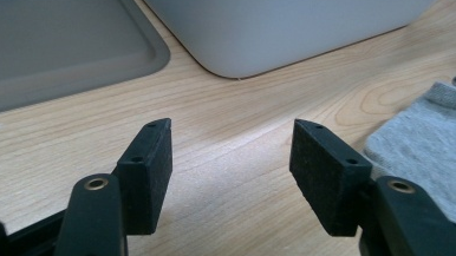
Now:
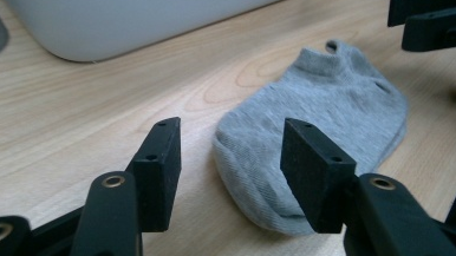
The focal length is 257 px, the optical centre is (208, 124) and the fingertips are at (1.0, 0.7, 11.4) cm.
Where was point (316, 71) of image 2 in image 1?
[450, 105]
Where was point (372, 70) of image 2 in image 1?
out of view
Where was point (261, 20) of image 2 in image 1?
[372, 51]
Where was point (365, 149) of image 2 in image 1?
out of view
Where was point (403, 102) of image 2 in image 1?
out of view
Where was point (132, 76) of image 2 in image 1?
[271, 94]
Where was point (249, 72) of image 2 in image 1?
[371, 100]
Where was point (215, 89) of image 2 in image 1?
[344, 112]
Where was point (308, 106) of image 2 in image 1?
[446, 139]
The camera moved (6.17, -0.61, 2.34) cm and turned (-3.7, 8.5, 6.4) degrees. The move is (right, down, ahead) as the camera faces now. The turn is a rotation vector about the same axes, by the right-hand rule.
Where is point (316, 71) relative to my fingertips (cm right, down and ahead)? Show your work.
In image 1: (450, 105)
Lens distortion: small
With the camera's turn undone = (450, 105) rotated by (3.7, -8.5, -6.4) degrees = (384, 69)
Disparity in x = 384 - 316 = 68 px
Pixels from centre = 384 - 208 = 176 px
Depth = (focal length × move right - pixels from centre × move ahead) / disparity = (257 × 6.17 - 176 × 2.34) / 68 = (1585.69 - 411.84) / 68 = 1173.85 / 68 = 17.3 cm
Right of the camera = (x - centre x) × depth / focal length = (316 - 208) × 17.3 / 257 = 7.3 cm
Down from the camera = (y - centre y) × depth / focal length = (71 - 124) × 17.3 / 257 = -3.6 cm
From the fingertips = (right, down, depth) - fingertips = (7.3, -3.6, 17.3) - (1.0, 0.7, 11.4) = (6.3, -4.3, 5.9) cm
Between the fingers? no
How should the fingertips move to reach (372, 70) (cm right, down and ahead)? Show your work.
In image 1: out of view, so can't triangulate
Depth by eye ≈ 19.6 cm
Right of the camera ≈ 12.7 cm
Down from the camera ≈ -4.2 cm
From the fingertips = (right, down, depth) - fingertips = (12.7, -4.2, 19.6) - (1.0, 0.7, 11.4) = (11.7, -4.9, 8.2) cm
Between the fingers? no
